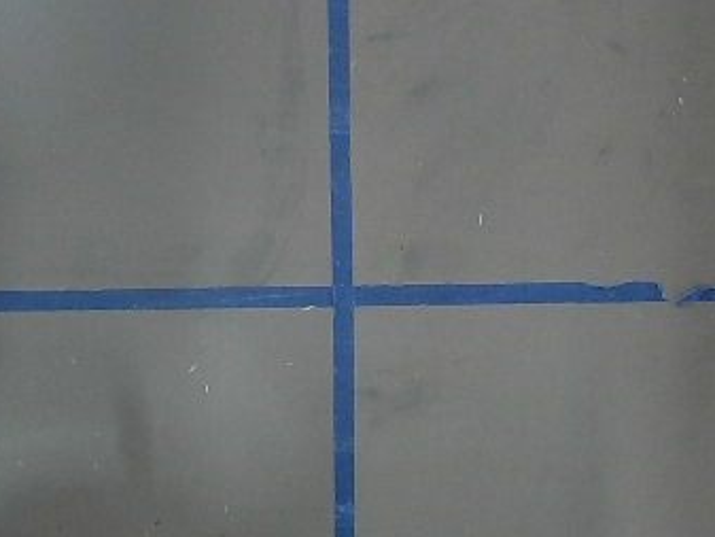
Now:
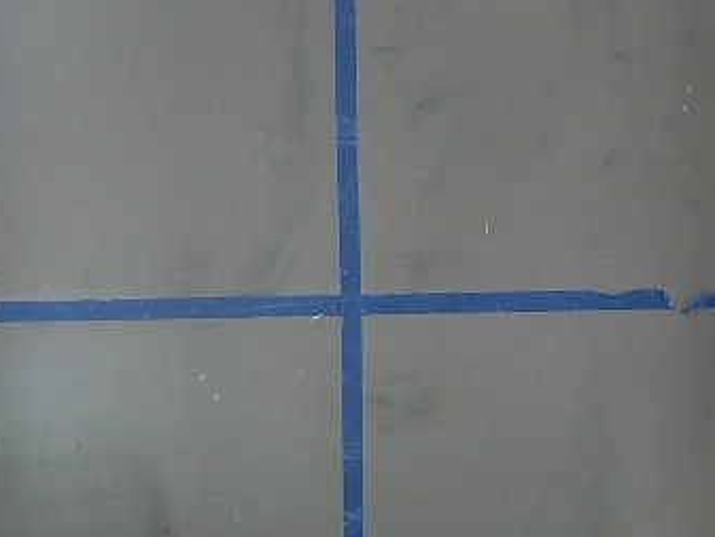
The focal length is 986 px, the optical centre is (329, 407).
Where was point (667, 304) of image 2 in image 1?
[661, 297]
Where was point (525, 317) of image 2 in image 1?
[518, 309]
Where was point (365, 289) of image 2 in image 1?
[358, 280]
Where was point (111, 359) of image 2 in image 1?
[100, 350]
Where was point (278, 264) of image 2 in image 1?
[270, 254]
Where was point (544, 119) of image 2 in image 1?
[538, 110]
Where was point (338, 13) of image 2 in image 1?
[331, 0]
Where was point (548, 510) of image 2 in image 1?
[540, 503]
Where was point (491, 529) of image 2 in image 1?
[482, 522]
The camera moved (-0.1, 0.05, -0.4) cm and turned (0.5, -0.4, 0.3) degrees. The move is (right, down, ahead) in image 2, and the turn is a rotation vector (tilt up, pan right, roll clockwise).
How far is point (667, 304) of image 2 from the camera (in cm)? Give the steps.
Same point in image 1: (661, 297)
Lens distortion: small
With the camera's turn undone = (661, 297) rotated by (-0.5, 0.4, -0.3) degrees = (668, 304)
Shift in x = 668 - 667 = 1 px, too small to triangulate
Estimated depth ~ 47.4 cm
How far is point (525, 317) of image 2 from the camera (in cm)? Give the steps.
Same point in image 1: (518, 309)
Lens distortion: small
With the camera's turn undone = (518, 309) rotated by (-0.5, 0.4, -0.3) degrees = (524, 317)
Shift in x = 524 - 525 = -1 px, too small to triangulate
Estimated depth ~ 47.5 cm
